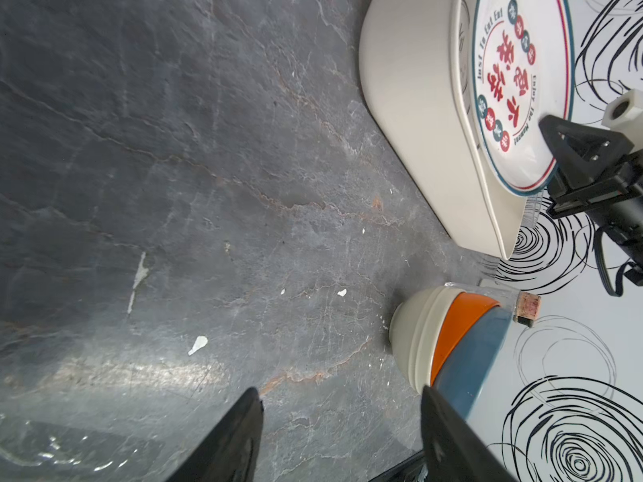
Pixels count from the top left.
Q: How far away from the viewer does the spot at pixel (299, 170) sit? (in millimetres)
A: The spot at pixel (299, 170) sits about 178 mm away.
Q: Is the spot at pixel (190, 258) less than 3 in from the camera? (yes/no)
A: No.
